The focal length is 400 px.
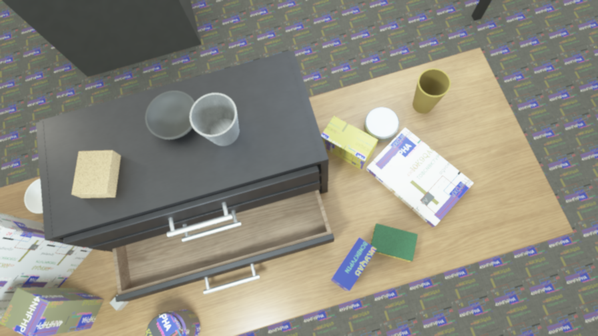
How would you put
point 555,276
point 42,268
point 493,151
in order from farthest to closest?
point 555,276 → point 493,151 → point 42,268

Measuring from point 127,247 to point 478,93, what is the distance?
3.130ft

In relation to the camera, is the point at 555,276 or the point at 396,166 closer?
the point at 396,166

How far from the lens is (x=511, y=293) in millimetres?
1722

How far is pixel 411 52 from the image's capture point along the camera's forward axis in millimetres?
2104

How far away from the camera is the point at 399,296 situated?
5.738ft

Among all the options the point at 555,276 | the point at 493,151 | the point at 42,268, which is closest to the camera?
the point at 42,268

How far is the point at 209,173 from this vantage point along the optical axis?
73.0 cm

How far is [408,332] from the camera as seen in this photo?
5.590 feet

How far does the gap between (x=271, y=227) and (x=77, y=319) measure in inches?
18.03

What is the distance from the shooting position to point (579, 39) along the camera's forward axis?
2.063 metres

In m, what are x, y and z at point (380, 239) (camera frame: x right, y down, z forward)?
(0.185, 0.162, 0.901)

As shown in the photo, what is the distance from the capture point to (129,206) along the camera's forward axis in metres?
0.721

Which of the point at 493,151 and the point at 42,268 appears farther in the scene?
the point at 493,151

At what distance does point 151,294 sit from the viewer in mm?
895

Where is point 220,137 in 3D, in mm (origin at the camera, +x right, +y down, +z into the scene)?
(-135, -53, 678)

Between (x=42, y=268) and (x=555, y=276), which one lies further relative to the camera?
(x=555, y=276)

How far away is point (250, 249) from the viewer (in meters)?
0.921

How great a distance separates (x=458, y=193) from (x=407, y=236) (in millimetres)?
161

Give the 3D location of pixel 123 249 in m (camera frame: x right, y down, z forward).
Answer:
(-0.411, 0.192, 0.928)

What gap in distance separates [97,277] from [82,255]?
65 millimetres

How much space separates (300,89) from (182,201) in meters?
0.308

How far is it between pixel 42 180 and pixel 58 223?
0.094 m
